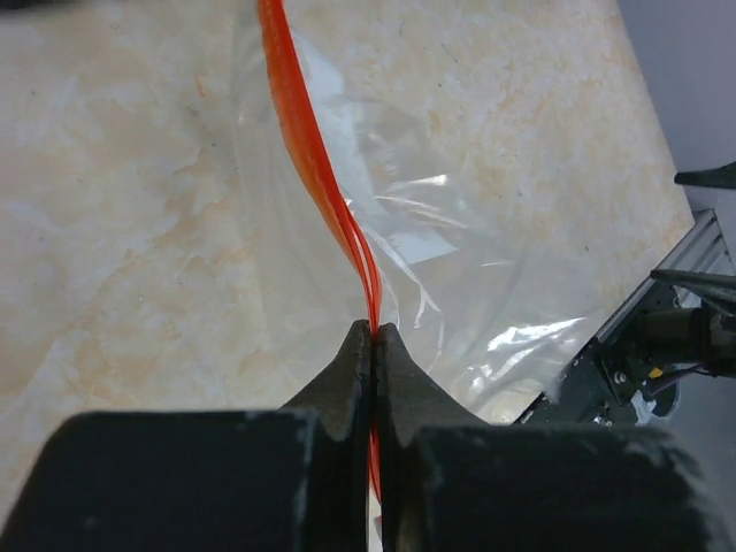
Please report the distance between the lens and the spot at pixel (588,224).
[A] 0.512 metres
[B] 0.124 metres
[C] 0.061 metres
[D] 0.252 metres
[A] 0.512 metres
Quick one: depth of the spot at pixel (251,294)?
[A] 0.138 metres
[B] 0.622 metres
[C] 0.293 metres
[C] 0.293 metres
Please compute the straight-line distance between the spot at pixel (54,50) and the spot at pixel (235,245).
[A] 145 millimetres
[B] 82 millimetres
[A] 145 millimetres
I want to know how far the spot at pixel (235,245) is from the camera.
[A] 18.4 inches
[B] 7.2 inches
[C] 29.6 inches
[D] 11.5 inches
[D] 11.5 inches
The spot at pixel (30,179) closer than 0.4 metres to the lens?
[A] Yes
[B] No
[A] Yes
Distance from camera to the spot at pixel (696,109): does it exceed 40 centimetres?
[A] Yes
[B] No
[A] Yes
